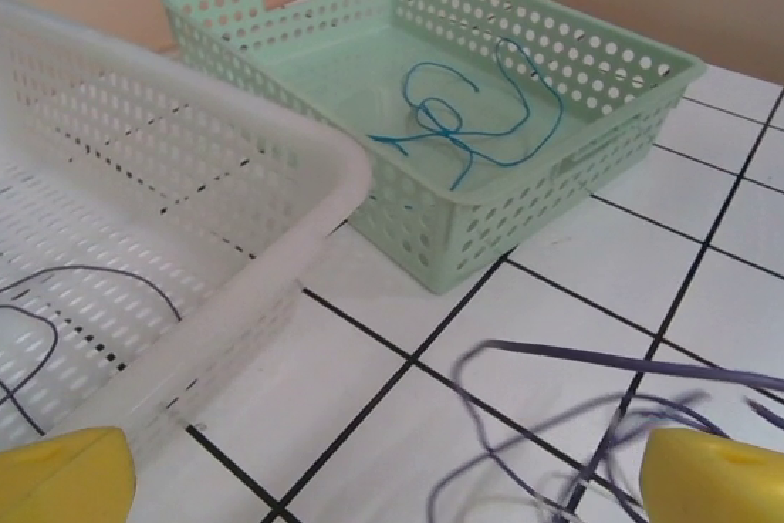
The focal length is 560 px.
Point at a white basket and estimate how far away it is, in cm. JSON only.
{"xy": [80, 148], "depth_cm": 37.6}
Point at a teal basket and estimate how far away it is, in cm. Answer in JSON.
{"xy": [320, 37], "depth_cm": 55.1}
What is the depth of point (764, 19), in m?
0.572
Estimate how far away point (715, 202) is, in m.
0.408
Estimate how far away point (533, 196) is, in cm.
33.1
